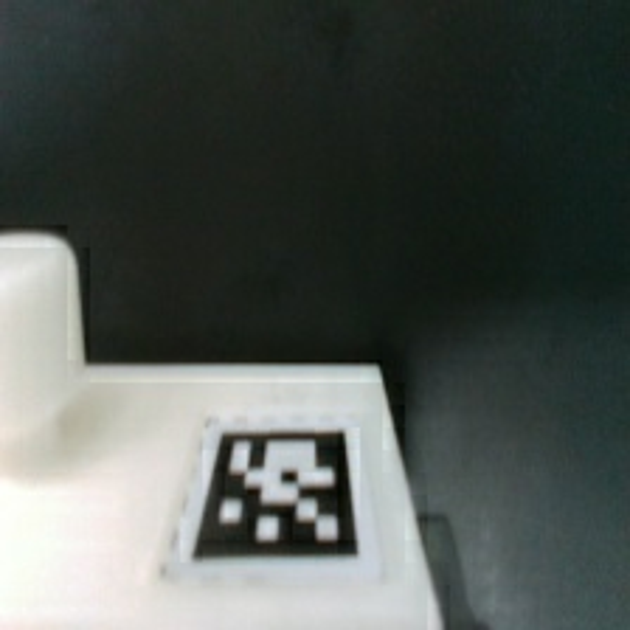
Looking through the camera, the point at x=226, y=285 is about 9.2 centimeters away.
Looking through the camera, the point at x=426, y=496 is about 9.8 centimeters away.
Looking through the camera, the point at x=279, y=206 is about 8.9 centimeters away.
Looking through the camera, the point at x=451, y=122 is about 8.6 centimeters away.
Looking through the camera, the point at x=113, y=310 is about 9.3 centimeters away.
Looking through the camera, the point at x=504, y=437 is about 9.6 centimeters away.
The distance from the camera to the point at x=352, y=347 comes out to 9.3 centimeters.
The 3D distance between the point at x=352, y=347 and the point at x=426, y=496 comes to 2.6 centimeters.
